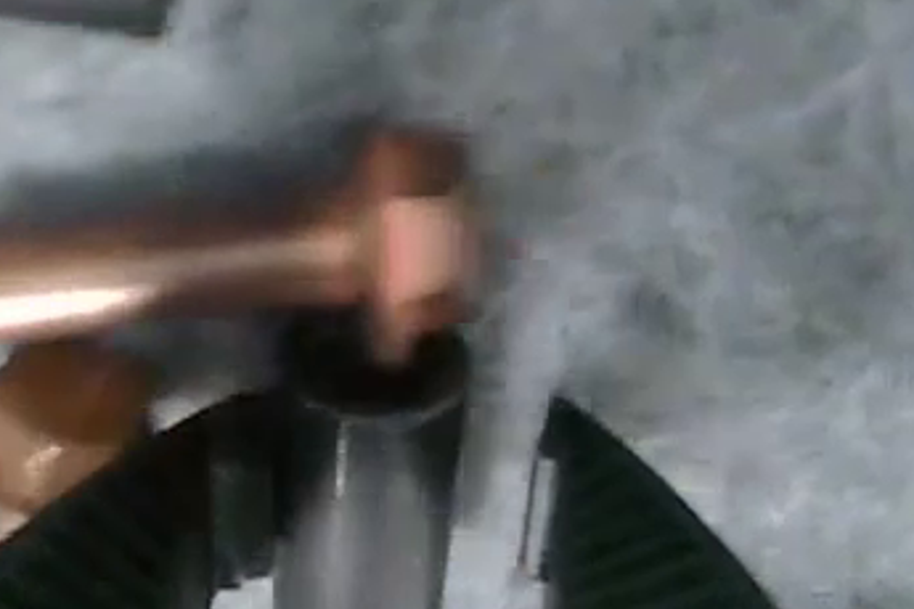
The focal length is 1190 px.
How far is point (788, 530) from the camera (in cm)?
13.2
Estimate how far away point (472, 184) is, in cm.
10.9
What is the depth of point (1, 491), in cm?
10.7
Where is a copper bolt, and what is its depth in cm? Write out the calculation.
Location: (46, 422)
Opposite edges: (4, 364), (85, 475)
Span in the image = sqrt((85 - 4)^2 + (475 - 364)^2) = 137 px
Real span: about 1.3 cm
Depth = focal length * real span / span in the image = 1190 * 1.3 / 137 = 11.3 cm
